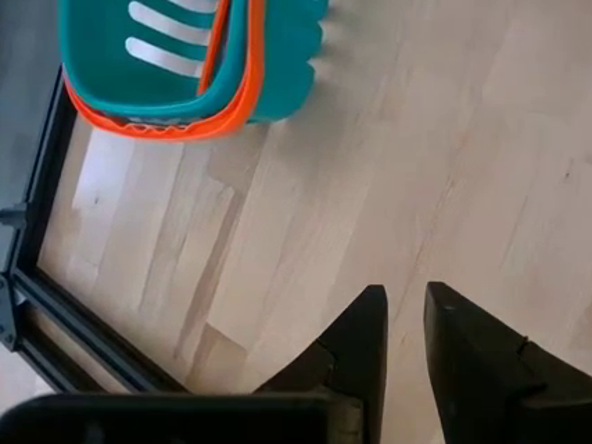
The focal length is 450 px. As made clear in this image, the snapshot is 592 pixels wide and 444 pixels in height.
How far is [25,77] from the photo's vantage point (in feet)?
7.632

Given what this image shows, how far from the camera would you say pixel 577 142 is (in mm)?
218

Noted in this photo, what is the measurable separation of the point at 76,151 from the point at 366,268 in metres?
0.338

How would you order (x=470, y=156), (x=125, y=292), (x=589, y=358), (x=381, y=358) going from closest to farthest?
(x=381, y=358), (x=589, y=358), (x=470, y=156), (x=125, y=292)

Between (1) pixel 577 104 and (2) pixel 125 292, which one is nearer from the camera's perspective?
(1) pixel 577 104

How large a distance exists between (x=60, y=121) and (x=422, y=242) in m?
0.391

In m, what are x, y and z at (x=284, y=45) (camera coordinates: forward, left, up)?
(0.276, 0.006, 0.107)

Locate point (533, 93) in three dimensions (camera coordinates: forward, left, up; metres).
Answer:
(0.232, -0.130, 0.071)

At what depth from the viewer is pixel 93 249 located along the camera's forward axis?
0.453 m

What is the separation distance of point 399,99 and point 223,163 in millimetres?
150

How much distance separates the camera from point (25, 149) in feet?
7.520

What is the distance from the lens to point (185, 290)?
1.245 feet

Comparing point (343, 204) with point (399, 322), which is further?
point (343, 204)

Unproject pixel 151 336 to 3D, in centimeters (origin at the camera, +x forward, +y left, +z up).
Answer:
(40.0, 12.2, -9.8)

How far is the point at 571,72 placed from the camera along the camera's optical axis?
221 millimetres

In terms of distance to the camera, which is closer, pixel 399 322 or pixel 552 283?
pixel 552 283

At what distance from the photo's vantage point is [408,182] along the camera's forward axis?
272 mm

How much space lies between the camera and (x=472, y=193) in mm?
249

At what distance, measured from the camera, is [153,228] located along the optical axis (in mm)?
406

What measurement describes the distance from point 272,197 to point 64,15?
6.91 inches

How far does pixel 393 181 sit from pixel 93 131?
0.320 metres

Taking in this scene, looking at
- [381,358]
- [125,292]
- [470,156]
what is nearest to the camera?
[381,358]

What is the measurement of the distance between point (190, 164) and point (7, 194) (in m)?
2.378
